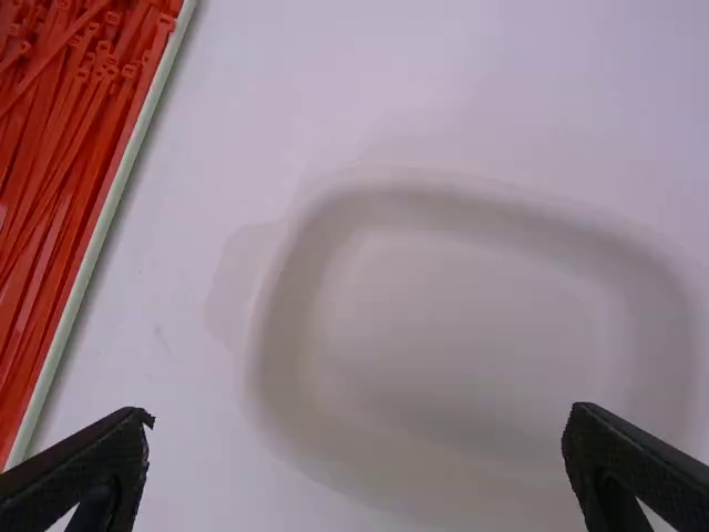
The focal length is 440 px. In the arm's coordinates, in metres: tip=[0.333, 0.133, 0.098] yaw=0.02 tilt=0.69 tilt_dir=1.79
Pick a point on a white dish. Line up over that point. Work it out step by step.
White dish: pixel (441, 309)
Where the gripper would land: (402, 394)
Error right in the image ~ 0.022 m
Error up in the image ~ 0.043 m
Image right, in the arm's axes = (cos(yaw), sin(yaw)) = (cos(0.02), sin(0.02)) = (1.000, 0.020)
Image up, in the arm's axes = (-sin(yaw), cos(yaw)) = (-0.020, 1.000)
Move = error right * image right + error up * image up = 0.022 * (1.000, 0.020) + 0.043 * (-0.020, 1.000) = (0.021, 0.043) m
Goal = tip + move = (0.333, 0.133) + (0.021, 0.043) = (0.354, 0.176) m
Distance to move = sqrt(0.021**2 + 0.043**2) = 0.048 m
Lined up before moving (within 0.02 m)? 0.048 >= 0.02, so no
